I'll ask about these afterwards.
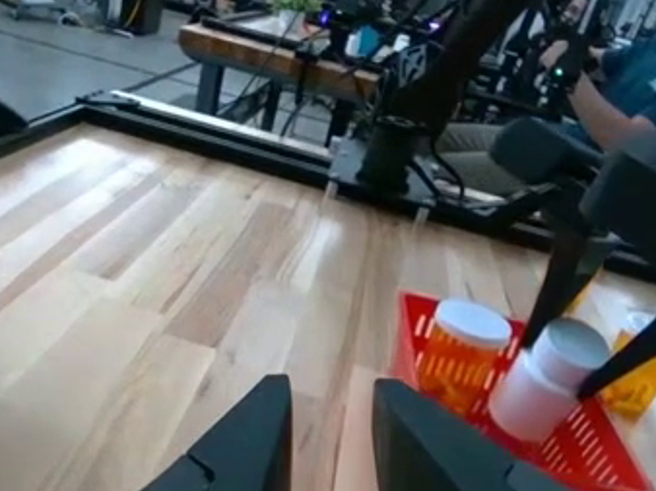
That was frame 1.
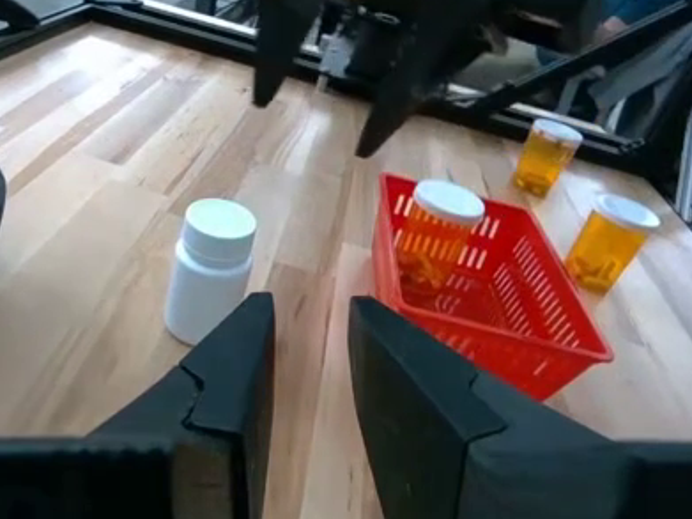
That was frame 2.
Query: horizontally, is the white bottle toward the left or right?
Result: Left.
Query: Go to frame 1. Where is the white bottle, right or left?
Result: Right.
